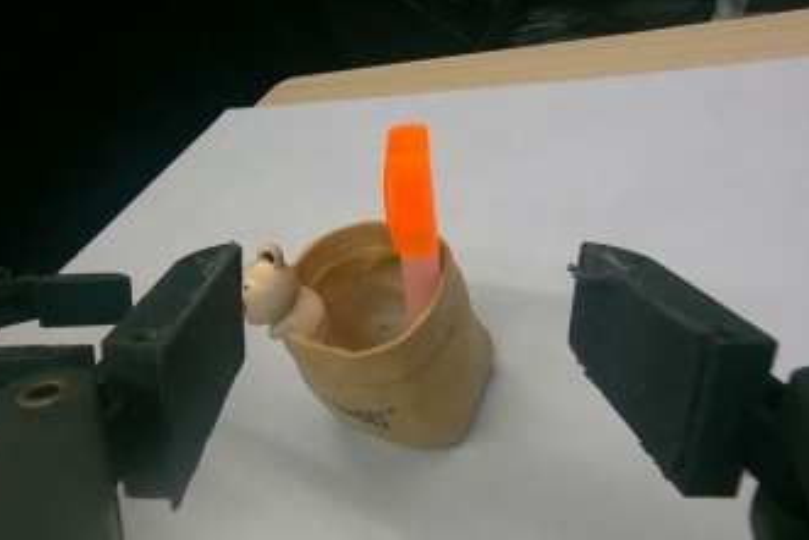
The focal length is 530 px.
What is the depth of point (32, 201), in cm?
100.3
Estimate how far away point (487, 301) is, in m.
0.272
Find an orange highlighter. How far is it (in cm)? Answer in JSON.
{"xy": [406, 167], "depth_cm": 16.4}
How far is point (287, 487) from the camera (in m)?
0.245
